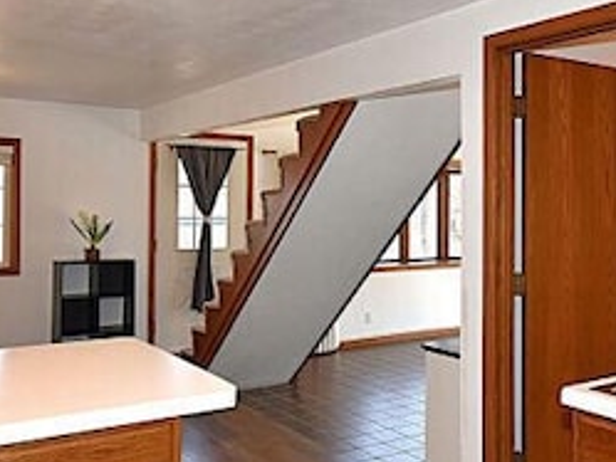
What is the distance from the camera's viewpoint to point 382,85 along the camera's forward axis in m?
3.82

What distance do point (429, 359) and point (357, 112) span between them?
1.51m

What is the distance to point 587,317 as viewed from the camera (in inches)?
132

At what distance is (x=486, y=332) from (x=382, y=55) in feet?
4.99

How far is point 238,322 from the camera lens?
5.65m

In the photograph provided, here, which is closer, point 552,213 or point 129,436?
point 129,436

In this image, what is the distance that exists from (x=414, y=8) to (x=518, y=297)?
135 cm

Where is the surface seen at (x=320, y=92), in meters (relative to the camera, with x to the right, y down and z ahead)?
(0.08, -0.79, 4.35)

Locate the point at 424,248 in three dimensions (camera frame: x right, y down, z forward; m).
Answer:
(1.28, 0.19, 8.28)

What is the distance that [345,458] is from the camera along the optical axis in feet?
14.4

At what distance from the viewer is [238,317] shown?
5601 millimetres

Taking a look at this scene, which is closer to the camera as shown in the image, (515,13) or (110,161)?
(515,13)

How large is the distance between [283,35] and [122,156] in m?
3.35

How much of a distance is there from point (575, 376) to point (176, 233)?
4682mm

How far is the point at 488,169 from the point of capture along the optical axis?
3145 millimetres

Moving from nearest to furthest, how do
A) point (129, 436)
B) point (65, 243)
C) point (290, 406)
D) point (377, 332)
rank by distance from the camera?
point (129, 436) → point (290, 406) → point (65, 243) → point (377, 332)

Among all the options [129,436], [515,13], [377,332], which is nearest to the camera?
[129,436]

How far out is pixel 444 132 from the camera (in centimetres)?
475

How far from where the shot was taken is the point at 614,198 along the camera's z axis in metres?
3.43

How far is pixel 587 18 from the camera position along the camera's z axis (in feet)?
8.96

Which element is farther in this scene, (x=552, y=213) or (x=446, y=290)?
(x=446, y=290)

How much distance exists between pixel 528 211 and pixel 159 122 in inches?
163

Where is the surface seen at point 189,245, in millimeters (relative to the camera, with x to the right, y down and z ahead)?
(-1096, 137, 7339)
